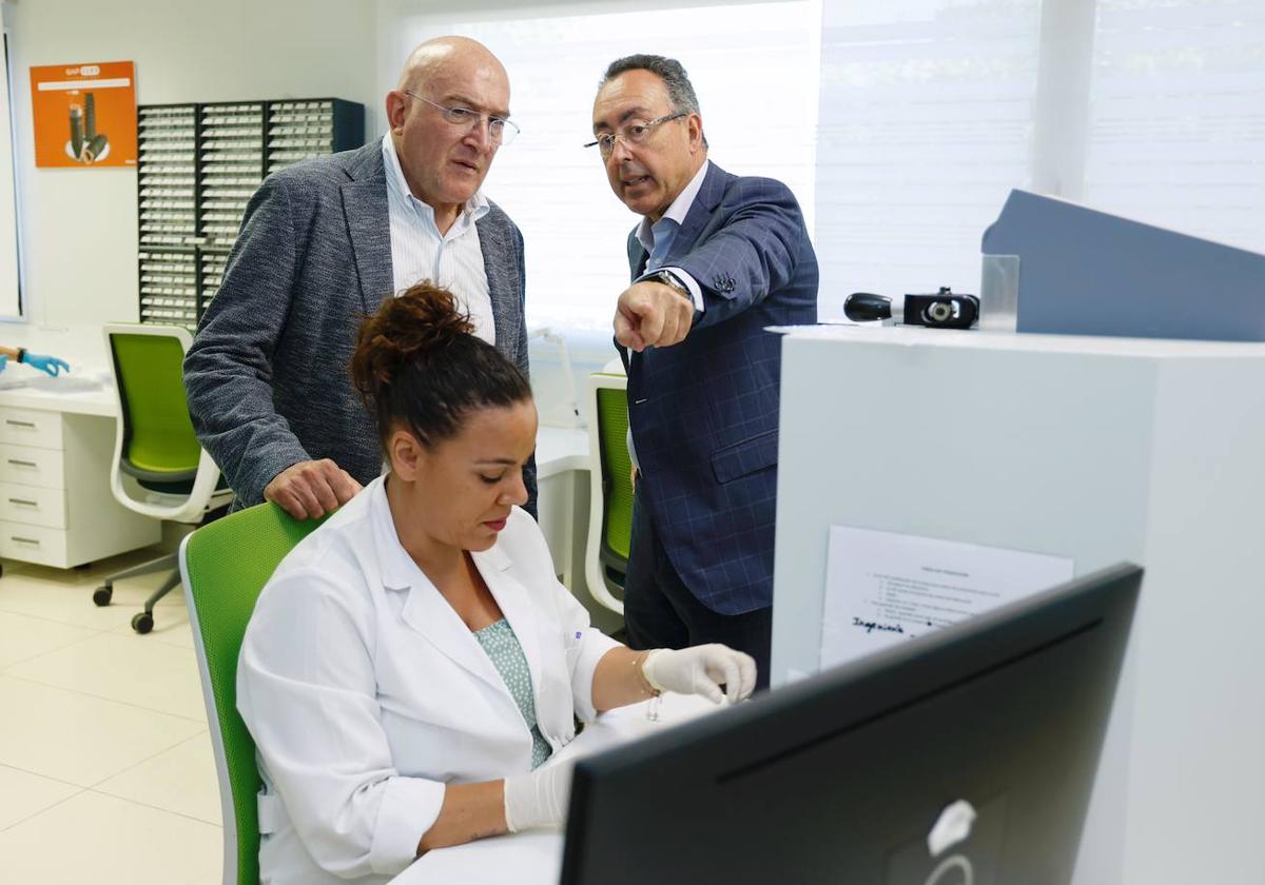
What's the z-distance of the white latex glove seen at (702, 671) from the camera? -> 2.30 m
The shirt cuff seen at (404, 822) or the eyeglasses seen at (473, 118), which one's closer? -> the shirt cuff
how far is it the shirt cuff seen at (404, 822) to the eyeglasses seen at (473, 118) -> 1.18 m
